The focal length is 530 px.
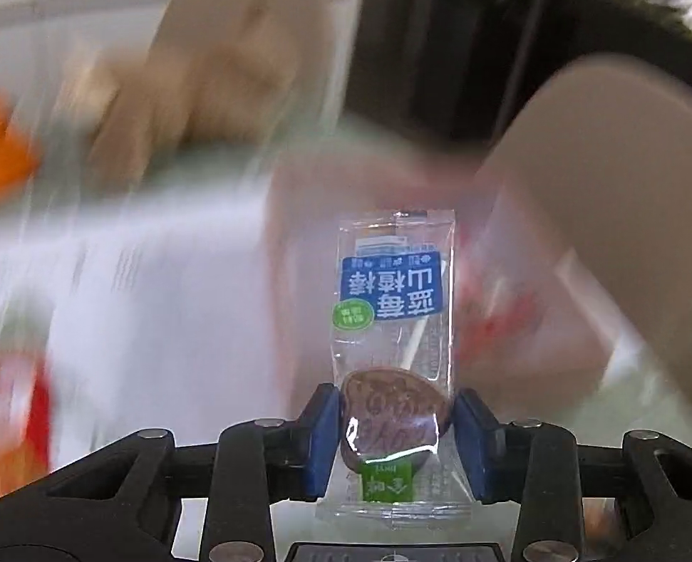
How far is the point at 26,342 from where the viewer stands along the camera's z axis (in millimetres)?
316

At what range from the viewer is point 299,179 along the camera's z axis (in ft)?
1.330

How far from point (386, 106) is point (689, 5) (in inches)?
60.36

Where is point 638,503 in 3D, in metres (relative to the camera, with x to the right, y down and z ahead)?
(0.045, 0.036, 0.069)

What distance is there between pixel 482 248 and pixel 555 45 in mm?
2002

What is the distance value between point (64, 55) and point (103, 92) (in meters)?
0.857

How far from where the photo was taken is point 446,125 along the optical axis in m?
2.304

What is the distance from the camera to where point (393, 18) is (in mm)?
2953

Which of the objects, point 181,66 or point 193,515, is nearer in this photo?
point 193,515

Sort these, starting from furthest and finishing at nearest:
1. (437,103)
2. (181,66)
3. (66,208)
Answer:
1. (437,103)
2. (181,66)
3. (66,208)

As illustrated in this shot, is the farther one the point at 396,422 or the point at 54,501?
the point at 396,422

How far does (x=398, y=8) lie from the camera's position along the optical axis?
291.6cm

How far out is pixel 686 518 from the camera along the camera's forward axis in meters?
0.059

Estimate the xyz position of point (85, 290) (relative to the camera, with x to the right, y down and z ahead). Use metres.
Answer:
(-0.193, 0.007, 0.361)

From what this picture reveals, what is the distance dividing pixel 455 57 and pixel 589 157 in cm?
158.5

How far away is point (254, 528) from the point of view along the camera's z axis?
0.068m

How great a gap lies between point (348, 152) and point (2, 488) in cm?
46.1

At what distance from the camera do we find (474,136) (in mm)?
2376

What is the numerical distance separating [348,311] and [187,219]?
315 mm

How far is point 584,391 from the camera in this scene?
1.076 ft

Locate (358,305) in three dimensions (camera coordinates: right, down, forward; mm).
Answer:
(4, 8, 163)

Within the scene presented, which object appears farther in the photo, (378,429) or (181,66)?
(181,66)

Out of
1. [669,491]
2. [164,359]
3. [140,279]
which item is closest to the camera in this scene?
[669,491]
